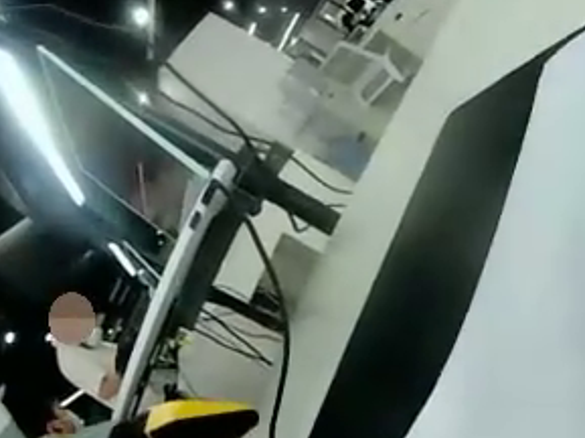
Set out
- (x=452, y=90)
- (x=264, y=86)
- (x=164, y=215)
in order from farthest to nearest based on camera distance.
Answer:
(x=264, y=86)
(x=164, y=215)
(x=452, y=90)

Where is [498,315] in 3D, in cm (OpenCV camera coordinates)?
(7.3, 3.3, 13.6)

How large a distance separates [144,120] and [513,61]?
31.2 cm

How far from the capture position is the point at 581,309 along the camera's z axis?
0.100 meters

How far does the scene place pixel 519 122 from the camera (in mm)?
204

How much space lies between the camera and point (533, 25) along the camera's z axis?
0.265 m

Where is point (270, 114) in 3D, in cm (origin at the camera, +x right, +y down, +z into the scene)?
(-24.8, -103.9, 419.9)

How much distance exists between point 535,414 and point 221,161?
0.346 meters

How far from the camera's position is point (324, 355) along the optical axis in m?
0.281

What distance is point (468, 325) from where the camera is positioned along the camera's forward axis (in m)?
0.151

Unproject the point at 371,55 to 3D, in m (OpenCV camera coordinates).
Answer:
(0.504, -1.171, 2.861)

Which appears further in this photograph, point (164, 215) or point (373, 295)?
point (164, 215)

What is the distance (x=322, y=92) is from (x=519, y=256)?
3546mm

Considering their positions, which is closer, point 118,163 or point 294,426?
point 294,426

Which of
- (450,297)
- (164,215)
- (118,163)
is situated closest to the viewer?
(450,297)

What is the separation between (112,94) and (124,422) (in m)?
0.309

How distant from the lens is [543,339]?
108 millimetres

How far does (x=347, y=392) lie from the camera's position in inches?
8.58

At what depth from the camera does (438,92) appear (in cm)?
39.5

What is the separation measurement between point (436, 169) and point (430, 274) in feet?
0.337

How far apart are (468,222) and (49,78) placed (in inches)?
17.57

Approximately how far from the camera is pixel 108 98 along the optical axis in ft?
1.223

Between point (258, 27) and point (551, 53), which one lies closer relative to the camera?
point (551, 53)
